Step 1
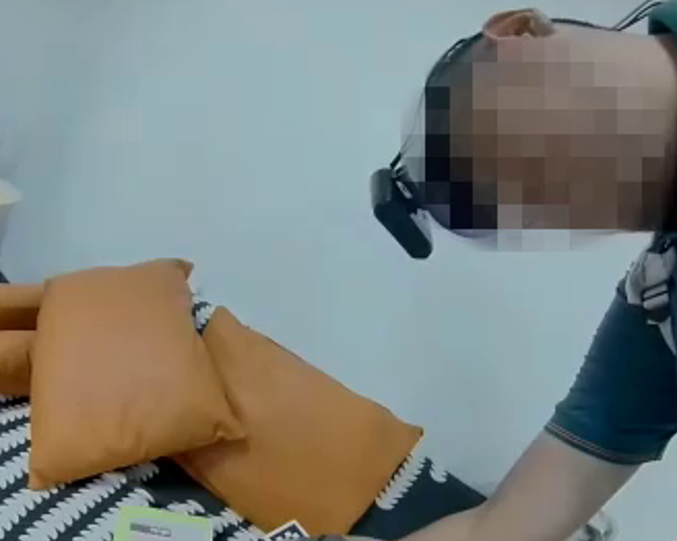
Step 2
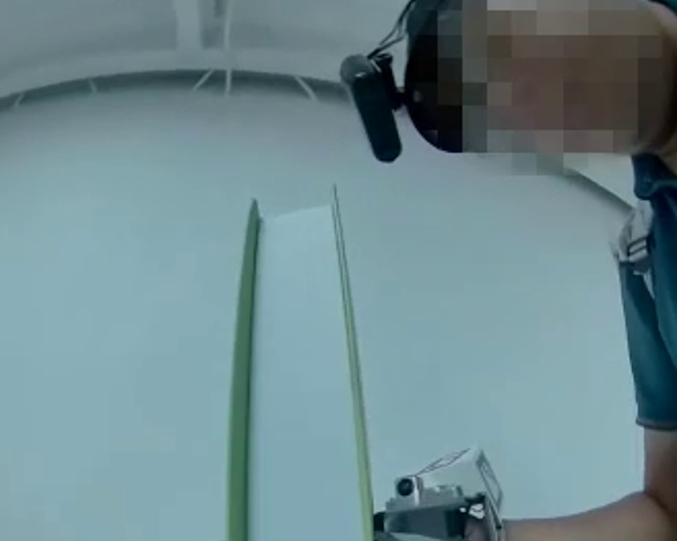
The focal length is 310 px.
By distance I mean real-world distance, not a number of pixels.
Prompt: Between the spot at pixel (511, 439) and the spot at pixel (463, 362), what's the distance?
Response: ~11.2 inches

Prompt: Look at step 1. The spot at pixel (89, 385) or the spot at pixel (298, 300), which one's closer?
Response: The spot at pixel (89, 385)

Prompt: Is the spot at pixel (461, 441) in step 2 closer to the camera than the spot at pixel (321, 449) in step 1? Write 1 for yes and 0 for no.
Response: 0

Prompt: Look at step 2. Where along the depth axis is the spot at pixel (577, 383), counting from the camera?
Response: ~38.0 inches

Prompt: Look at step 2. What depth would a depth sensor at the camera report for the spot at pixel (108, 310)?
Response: ~31.5 inches

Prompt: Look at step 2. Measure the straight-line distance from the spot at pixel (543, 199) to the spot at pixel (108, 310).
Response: ~74.4 inches

